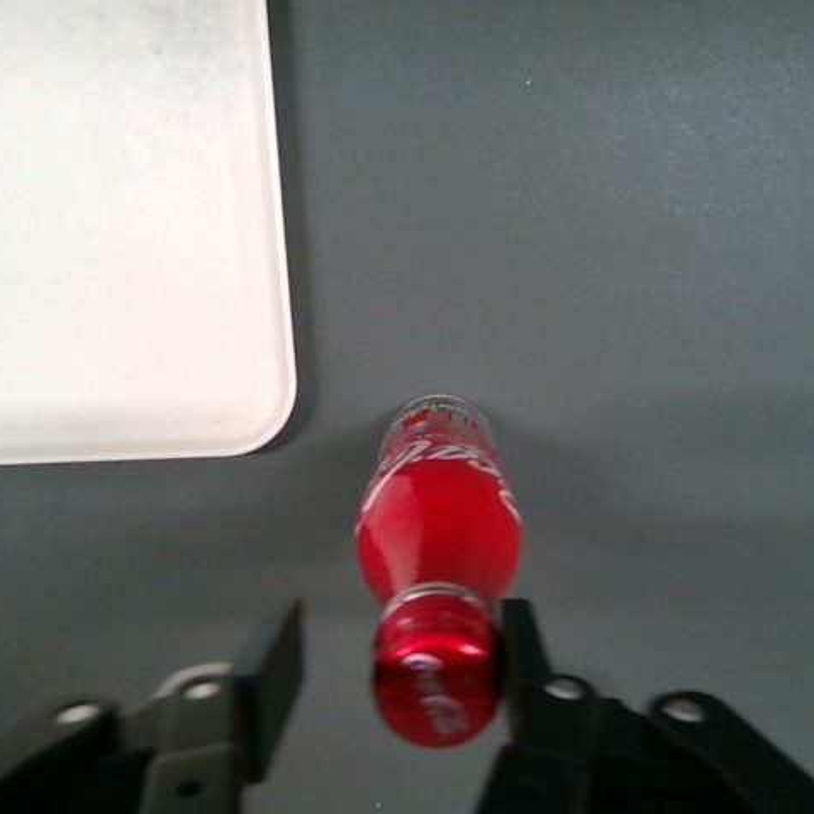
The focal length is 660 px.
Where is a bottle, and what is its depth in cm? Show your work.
Position in the image: (441, 524)
Opposite edges: (362, 570), (516, 570)
Apparent span = 516 − 362 = 154 px
Actual span ≈ 4.1 cm
Depth = focal length × actual span / apparent span = 660 × 4.1 / 154 = 17.6 cm
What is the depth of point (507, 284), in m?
0.290
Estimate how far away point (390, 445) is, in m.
0.244
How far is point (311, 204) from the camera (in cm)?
28.1
